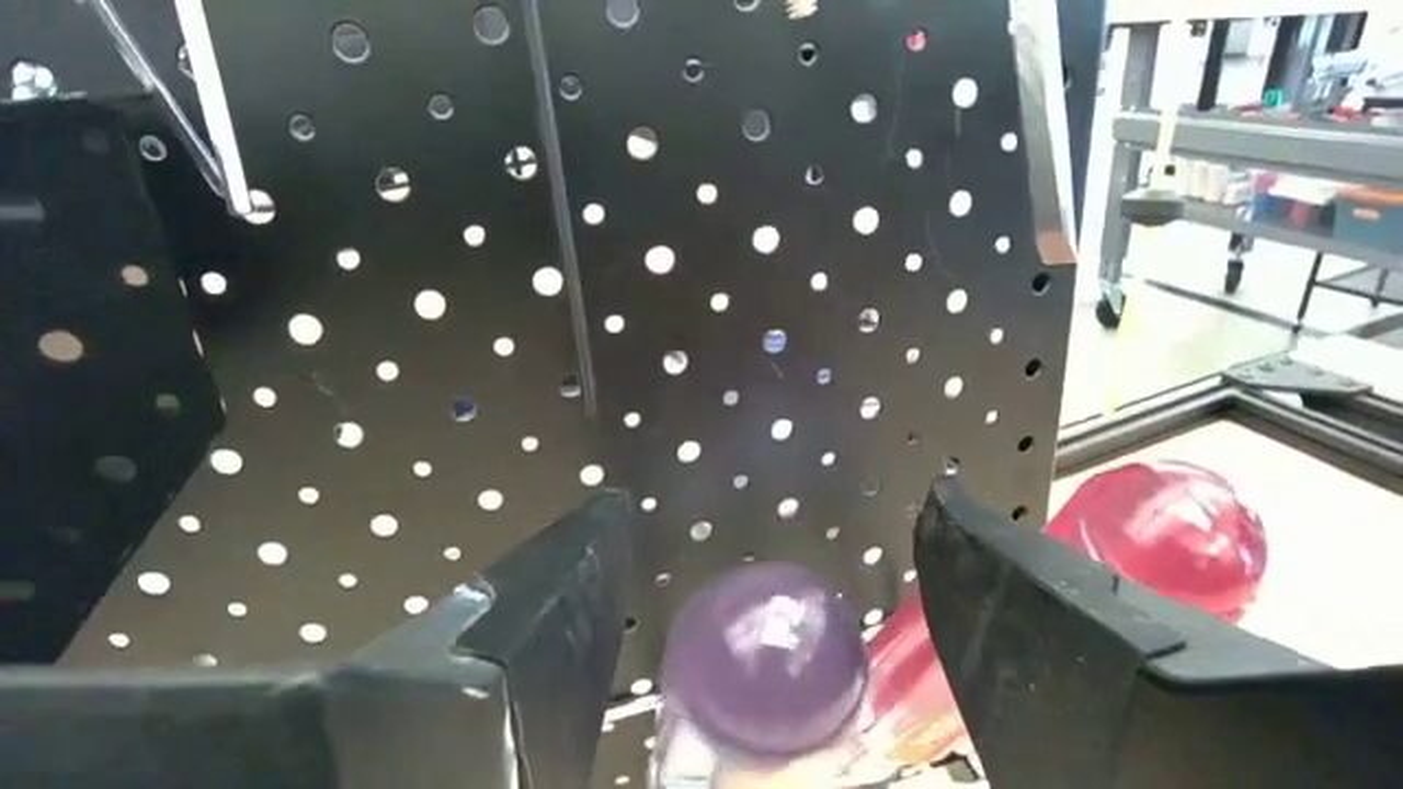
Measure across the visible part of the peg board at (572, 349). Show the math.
Real size ≈ 21.2 cm
Edges: (207, 349), (1064, 349)
Apparent size = 1064 - 207 = 857 px
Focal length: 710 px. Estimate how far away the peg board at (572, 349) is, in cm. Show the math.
Depth = focal length × real size / apparent size = 710 × 21.2 / 857 = 17.6 cm
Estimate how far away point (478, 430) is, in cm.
16.6
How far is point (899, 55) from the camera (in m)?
0.159
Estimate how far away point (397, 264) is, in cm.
14.7
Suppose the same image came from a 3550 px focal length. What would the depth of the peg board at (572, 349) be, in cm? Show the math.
Depth = focal length × real size / apparent size = 3550 × 21.2 / 857 = 87.8 cm
